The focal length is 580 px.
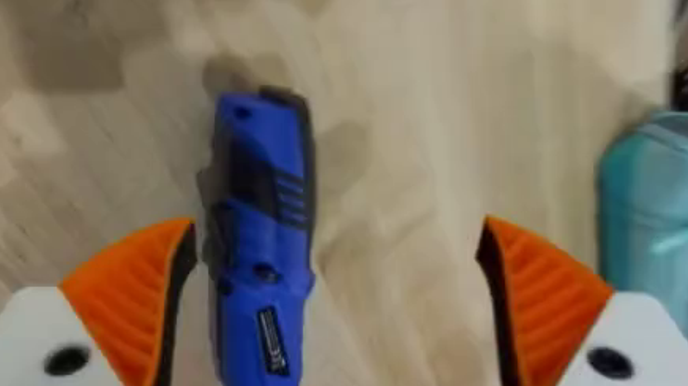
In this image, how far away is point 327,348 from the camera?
39.2 cm

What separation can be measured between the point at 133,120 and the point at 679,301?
1.501 feet

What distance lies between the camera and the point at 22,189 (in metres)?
0.248

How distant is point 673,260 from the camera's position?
0.464m

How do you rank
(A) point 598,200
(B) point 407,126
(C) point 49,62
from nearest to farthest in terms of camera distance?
(C) point 49,62 → (B) point 407,126 → (A) point 598,200

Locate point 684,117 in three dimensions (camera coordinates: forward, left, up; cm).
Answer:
(43.7, -25.1, 5.6)

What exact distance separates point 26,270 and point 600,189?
0.418 metres

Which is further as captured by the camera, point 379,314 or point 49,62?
point 379,314

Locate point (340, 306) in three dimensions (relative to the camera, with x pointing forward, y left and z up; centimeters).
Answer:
(38.1, 0.3, -7.5)

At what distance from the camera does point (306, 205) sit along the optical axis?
0.925ft

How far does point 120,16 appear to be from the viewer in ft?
0.778

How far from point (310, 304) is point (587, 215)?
0.259m

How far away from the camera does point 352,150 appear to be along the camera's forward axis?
0.331 meters

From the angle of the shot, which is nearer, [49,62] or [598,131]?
[49,62]

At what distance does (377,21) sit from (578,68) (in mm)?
171

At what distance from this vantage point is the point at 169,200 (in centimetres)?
28.6

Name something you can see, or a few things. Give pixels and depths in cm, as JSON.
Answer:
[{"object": "screwdriver", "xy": [261, 284], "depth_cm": 28.5}]

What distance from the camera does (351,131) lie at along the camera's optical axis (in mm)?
325
